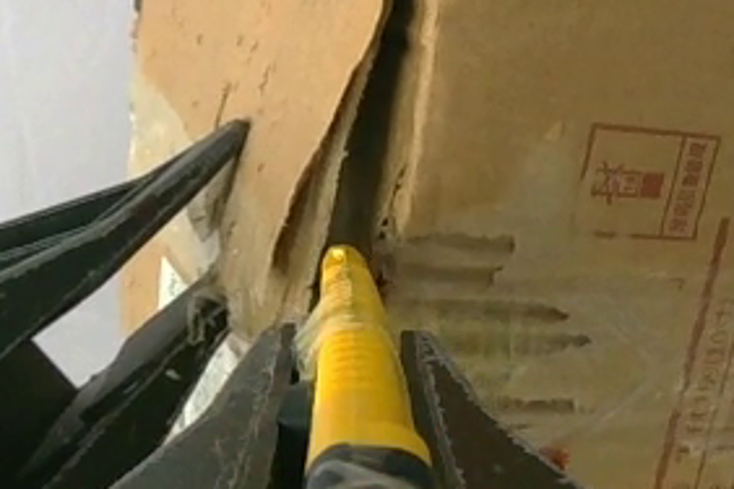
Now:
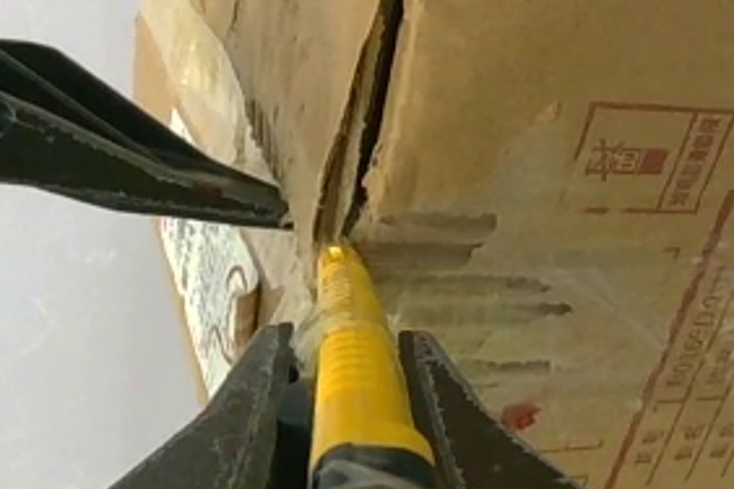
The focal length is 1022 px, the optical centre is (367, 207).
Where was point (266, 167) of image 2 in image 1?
moved
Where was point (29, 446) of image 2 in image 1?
out of view
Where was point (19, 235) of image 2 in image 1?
hidden
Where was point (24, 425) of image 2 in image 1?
out of view
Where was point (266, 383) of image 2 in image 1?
on the gripper
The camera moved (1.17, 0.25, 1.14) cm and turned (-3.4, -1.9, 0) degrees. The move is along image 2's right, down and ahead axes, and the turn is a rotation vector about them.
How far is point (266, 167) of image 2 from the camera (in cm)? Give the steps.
Match in image 1: it moved, so can't triangulate
Depth by eye ≈ 22.7 cm
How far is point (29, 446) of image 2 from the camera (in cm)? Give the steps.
Match in image 1: out of view, so can't triangulate
Depth by eye ≈ 74.3 cm
